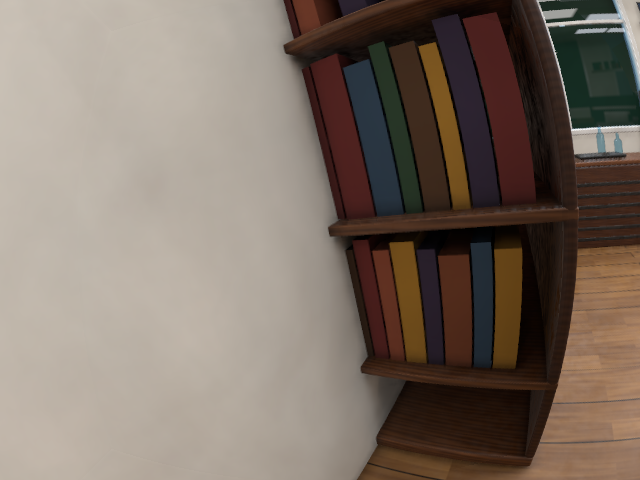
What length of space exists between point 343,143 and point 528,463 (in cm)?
102.7

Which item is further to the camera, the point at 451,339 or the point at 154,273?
the point at 451,339

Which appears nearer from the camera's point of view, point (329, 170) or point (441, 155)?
point (441, 155)

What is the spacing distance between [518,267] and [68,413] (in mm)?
768

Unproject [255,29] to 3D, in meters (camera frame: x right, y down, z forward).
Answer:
(-0.131, -0.428, 0.518)

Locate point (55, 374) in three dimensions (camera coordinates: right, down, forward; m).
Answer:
(-0.294, 0.150, 0.231)

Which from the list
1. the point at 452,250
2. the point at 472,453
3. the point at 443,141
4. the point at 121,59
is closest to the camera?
the point at 121,59

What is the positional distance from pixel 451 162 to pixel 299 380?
52.6 cm

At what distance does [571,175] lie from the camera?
0.388 metres

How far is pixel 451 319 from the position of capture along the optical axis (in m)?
0.653

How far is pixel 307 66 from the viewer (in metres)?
0.661

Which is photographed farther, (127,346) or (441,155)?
(441,155)

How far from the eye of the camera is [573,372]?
2.753 ft

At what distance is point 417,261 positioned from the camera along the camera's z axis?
66.9 cm

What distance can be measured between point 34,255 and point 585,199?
8.421ft

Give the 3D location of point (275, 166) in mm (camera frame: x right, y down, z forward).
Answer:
(-83, -137, 560)

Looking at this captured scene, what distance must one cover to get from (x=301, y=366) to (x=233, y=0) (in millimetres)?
751

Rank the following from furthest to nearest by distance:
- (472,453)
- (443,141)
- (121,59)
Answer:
(472,453)
(443,141)
(121,59)

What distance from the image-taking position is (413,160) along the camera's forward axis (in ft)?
1.924

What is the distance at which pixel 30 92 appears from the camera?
21.1cm

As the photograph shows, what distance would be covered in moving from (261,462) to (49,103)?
0.655 m

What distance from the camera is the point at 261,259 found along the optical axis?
20.47 inches

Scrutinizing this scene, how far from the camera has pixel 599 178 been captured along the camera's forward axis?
1.479m
